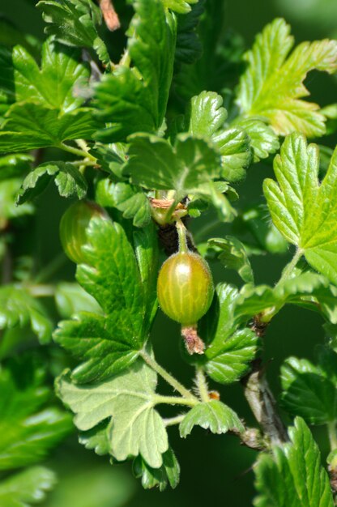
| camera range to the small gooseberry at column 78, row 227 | 23.4 centimeters |
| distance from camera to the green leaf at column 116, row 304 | 21.8 centimeters |
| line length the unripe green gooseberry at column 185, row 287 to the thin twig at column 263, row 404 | 3.6 centimeters |
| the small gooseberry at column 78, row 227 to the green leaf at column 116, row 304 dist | 2.5 centimeters |
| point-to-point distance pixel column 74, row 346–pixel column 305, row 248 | 5.5 centimeters |
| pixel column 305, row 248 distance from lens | 22.7 centimeters |
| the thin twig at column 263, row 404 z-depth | 23.2 centimeters |
